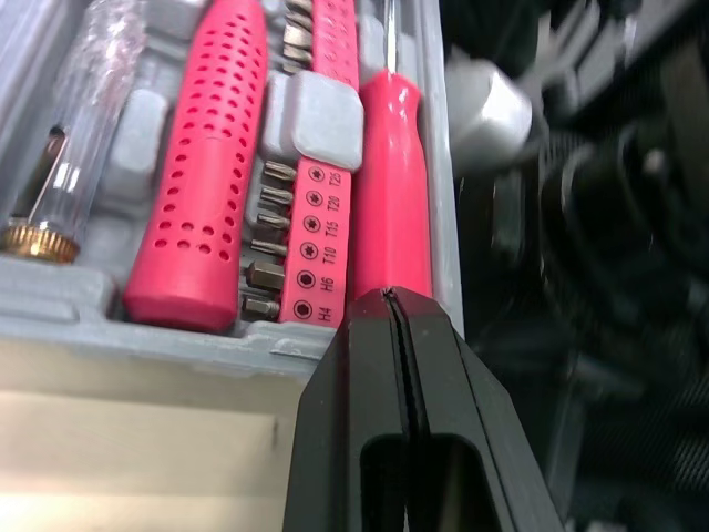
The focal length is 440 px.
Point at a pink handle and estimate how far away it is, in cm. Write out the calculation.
Location: (389, 177)
Edge pixels: (352, 185), (426, 182)
Apparent size = √((426 − 352)² + (185 − 182)²) = 74 px
Physical size ≈ 2.0 cm
Distance = focal length × physical size ÷ apparent size = 440 × 2.0 ÷ 74 = 11.9 cm
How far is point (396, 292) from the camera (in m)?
0.090
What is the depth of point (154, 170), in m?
0.102
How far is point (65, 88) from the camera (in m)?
0.096
